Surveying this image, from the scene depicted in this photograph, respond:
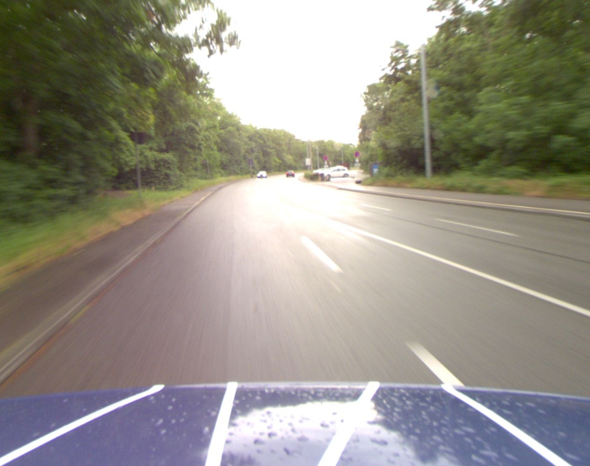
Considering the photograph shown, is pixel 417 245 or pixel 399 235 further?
pixel 399 235

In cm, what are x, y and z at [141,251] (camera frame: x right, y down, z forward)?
(-311, 37, 816)

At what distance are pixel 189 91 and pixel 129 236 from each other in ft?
24.2

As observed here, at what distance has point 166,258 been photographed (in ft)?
26.0

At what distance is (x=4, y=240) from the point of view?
7504mm

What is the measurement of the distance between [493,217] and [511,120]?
767 centimetres

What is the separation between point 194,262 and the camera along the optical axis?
25.1 ft

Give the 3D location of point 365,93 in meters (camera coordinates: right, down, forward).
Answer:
(12.38, -25.24, 75.58)

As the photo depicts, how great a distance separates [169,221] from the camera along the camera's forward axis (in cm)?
1279

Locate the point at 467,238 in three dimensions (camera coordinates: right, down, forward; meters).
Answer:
(3.73, 0.05, 10.14)

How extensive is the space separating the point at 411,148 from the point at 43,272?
27.8 metres

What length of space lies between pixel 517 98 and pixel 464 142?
3.63 meters

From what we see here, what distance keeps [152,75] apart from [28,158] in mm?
5380

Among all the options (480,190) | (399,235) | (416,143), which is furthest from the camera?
(416,143)

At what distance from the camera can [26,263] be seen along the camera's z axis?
596 centimetres

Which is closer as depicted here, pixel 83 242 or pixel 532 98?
pixel 83 242

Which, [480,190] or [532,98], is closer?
[480,190]

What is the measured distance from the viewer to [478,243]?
9.57 metres

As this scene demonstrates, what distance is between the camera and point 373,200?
2151 centimetres

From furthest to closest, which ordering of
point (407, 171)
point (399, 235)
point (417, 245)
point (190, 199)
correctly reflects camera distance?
1. point (407, 171)
2. point (190, 199)
3. point (399, 235)
4. point (417, 245)

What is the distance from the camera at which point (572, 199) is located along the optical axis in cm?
1640

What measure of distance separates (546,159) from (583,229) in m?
9.89

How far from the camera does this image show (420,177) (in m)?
29.2
